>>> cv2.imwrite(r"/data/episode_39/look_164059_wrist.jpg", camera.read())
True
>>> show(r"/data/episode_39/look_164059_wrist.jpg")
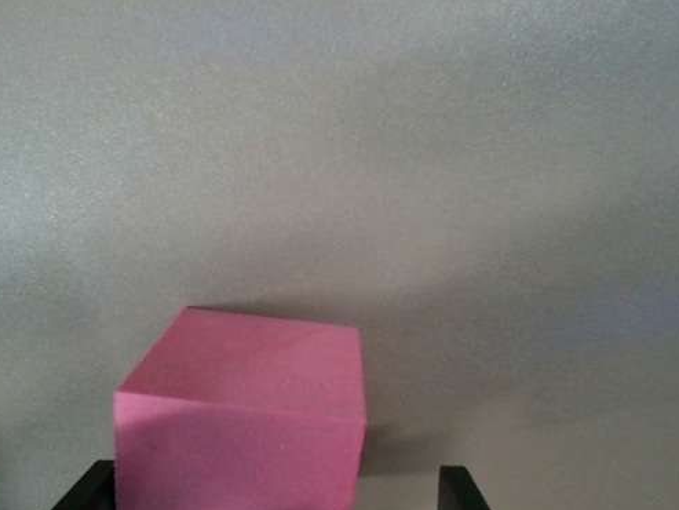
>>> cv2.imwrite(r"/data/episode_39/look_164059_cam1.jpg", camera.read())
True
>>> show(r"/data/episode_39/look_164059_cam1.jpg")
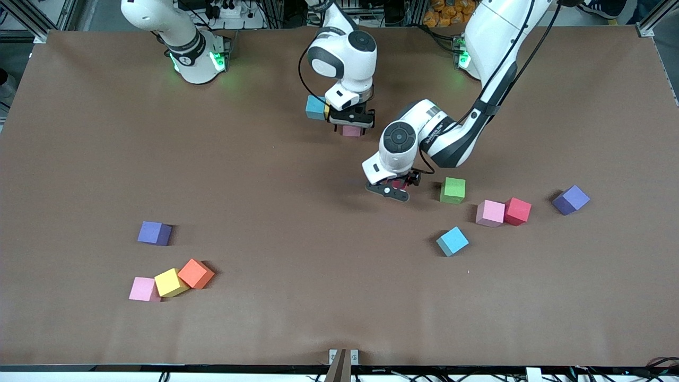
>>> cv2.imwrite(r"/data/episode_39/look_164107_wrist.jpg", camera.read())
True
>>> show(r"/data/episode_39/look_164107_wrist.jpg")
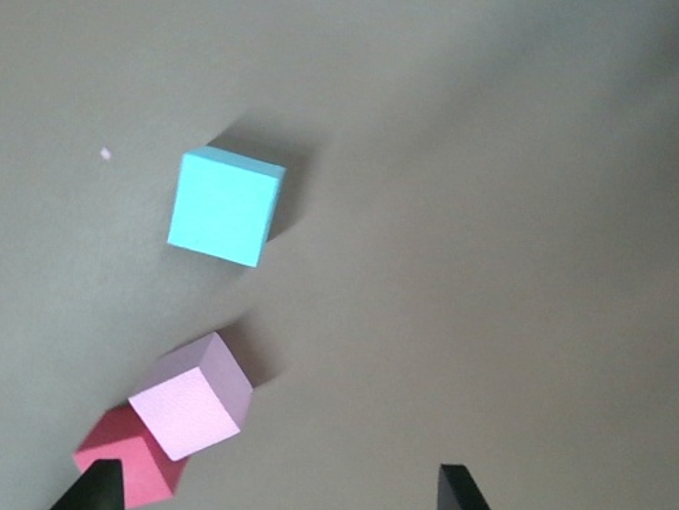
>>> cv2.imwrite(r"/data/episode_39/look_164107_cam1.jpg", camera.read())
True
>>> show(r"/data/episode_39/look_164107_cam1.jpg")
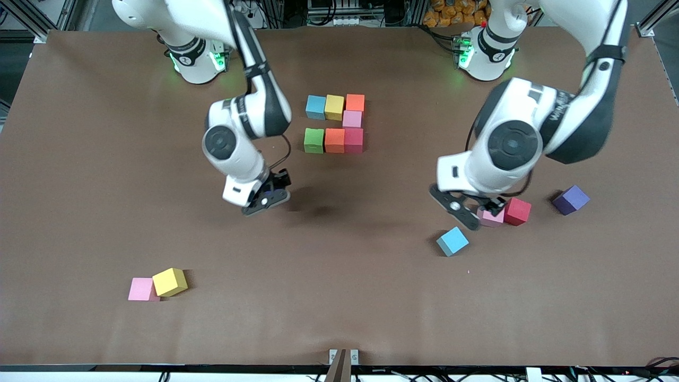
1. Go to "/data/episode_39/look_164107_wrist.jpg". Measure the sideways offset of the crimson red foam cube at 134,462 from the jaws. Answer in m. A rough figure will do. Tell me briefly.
0.13 m to the left, roughly.
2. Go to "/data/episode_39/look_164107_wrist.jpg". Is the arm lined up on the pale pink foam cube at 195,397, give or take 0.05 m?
No
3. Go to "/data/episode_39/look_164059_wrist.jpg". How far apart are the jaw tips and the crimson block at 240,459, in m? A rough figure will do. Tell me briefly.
Around 0.04 m, I'd say.
